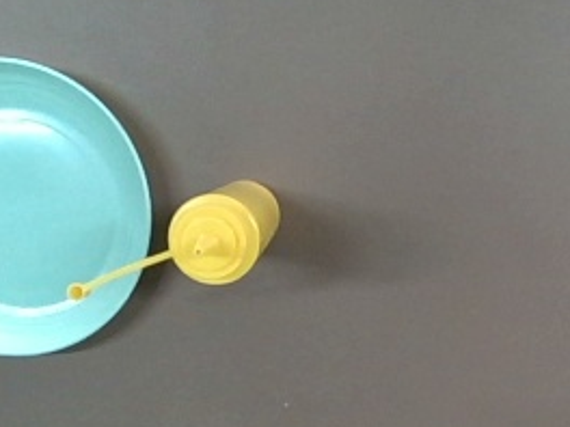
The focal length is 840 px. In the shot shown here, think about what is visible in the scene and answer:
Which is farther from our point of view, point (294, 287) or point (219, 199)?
point (294, 287)

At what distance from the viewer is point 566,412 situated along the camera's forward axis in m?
0.568

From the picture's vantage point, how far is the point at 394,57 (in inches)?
21.95

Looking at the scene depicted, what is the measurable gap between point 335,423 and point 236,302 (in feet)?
0.367

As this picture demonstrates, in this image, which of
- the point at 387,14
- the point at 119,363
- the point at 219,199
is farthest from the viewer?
the point at 119,363

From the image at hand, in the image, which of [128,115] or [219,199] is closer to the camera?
[219,199]

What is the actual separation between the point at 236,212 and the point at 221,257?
0.033 meters

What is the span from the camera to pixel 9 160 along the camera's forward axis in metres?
0.592

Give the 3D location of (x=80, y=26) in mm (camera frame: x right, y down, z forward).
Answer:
(-134, -123, 582)

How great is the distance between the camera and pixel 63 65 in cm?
58.7

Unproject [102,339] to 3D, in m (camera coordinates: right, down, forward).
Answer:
(-0.129, 0.091, 0.604)

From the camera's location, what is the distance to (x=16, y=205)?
0.596 m

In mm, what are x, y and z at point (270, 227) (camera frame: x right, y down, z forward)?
(-8, 10, 535)

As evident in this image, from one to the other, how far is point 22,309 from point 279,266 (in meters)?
0.183

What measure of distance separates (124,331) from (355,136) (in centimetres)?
21.3

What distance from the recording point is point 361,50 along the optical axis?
560 mm

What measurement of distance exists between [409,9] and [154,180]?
205 mm

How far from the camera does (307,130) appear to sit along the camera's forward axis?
0.569m

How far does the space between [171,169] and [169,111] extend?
39mm

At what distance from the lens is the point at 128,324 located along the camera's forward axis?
0.601m

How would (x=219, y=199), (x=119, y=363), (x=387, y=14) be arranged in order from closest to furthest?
(x=219, y=199), (x=387, y=14), (x=119, y=363)

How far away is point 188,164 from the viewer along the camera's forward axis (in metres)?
0.582

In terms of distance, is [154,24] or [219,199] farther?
[154,24]
